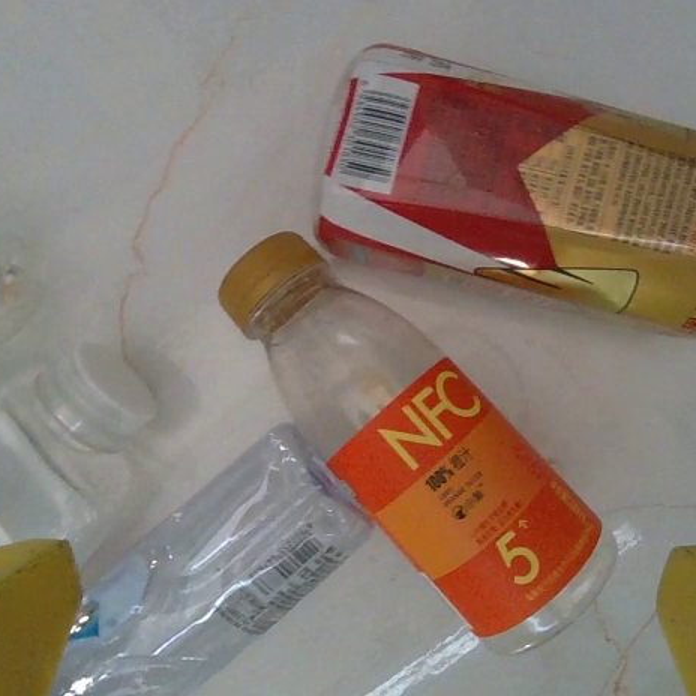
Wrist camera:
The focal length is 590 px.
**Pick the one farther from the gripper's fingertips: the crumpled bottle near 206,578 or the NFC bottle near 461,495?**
the crumpled bottle

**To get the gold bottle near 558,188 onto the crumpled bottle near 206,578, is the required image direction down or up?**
down

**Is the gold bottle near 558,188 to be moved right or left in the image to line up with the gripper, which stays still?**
left

